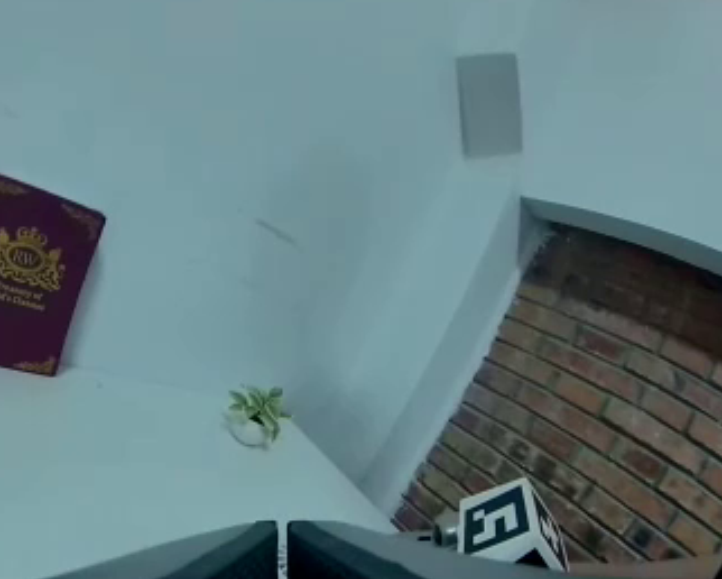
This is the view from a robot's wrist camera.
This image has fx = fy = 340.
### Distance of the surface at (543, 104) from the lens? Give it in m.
About 0.724 meters

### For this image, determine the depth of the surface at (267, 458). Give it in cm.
About 42.8 centimeters

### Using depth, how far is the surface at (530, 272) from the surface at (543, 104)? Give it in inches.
About 15.3 inches

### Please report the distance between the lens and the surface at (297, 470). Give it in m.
About 0.443 meters

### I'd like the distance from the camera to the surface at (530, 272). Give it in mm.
About 859 millimeters

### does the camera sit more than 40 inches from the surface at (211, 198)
No

